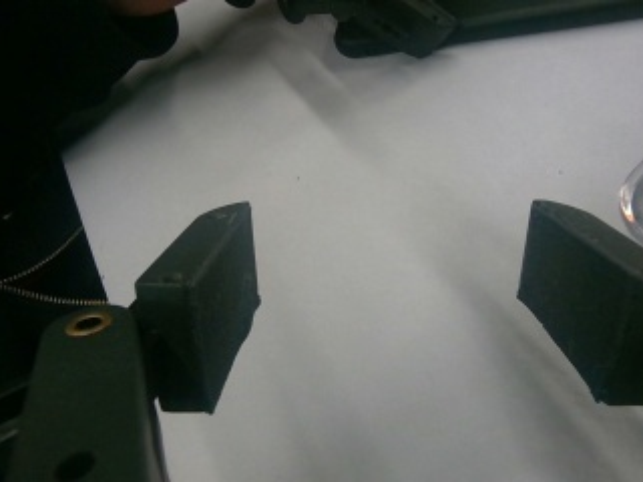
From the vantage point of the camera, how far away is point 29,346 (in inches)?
10.10

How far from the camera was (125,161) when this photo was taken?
0.277m

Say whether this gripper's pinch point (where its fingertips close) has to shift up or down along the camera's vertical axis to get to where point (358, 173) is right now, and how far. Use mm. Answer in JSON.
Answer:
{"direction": "up", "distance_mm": 36}

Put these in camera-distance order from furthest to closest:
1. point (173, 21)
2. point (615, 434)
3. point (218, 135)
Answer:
point (173, 21) → point (218, 135) → point (615, 434)

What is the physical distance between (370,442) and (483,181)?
10.3 cm

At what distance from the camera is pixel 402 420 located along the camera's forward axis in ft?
0.467

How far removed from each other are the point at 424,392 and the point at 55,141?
308mm

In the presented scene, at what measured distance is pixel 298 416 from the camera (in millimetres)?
160

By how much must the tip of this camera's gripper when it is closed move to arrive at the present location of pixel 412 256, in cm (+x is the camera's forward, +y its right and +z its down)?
(5.4, 1.7, -0.1)

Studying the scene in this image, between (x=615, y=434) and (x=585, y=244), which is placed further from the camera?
(x=615, y=434)

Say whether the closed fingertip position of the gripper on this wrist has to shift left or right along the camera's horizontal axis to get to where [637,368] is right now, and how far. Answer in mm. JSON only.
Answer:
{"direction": "right", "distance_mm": 36}

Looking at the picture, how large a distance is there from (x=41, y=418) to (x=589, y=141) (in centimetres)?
17.3

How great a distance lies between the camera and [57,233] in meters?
0.301

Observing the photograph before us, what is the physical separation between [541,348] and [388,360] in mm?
51

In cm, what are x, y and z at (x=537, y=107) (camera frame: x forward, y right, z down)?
(16.6, 8.6, -5.3)

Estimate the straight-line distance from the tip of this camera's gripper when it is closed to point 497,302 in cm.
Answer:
5.4

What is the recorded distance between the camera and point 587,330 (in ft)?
0.257

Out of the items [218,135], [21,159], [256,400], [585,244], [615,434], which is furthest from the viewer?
[21,159]

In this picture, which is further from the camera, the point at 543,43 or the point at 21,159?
the point at 21,159

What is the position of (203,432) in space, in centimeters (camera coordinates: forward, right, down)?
(17.5, -4.6, 7.5)

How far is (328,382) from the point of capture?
160 mm

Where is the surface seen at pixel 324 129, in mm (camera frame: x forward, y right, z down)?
(213, 2, -54)

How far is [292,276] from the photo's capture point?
18.7cm

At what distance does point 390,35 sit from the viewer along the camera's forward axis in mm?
190

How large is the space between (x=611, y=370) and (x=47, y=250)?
1.053 ft

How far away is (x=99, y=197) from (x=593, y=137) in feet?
0.862

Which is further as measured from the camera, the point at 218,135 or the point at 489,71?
the point at 218,135
